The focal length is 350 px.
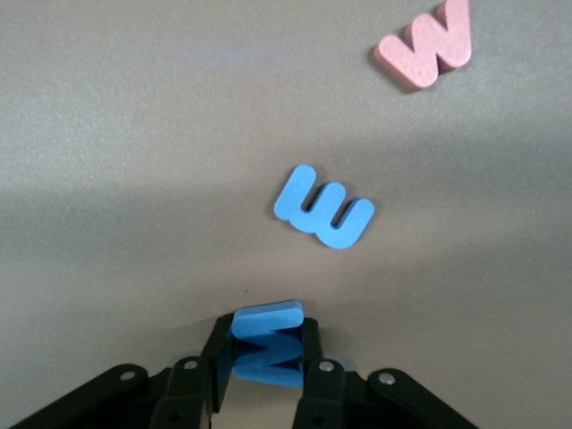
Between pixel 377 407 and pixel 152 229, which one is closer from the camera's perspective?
pixel 377 407

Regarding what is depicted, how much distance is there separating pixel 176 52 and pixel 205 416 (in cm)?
12.8

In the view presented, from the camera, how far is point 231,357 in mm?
153

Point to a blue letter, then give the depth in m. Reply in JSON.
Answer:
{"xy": [267, 343], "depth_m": 0.150}

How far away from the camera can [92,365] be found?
16.1 centimetres

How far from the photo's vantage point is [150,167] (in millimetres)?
143

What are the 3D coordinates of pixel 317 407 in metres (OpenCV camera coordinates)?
(0.008, 0.050, 0.091)

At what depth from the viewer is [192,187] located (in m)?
0.145

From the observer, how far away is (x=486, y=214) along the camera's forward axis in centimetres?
14.7

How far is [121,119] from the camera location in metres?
0.139

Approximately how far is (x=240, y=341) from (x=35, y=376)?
10.0cm

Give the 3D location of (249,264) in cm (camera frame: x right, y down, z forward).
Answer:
(-1.7, 2.0, 15.1)

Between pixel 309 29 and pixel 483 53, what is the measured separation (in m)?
0.069

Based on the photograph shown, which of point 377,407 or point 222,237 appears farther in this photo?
point 222,237

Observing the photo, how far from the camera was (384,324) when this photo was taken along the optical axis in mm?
157

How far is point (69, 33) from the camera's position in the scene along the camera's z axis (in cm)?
13.3

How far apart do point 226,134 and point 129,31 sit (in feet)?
0.175
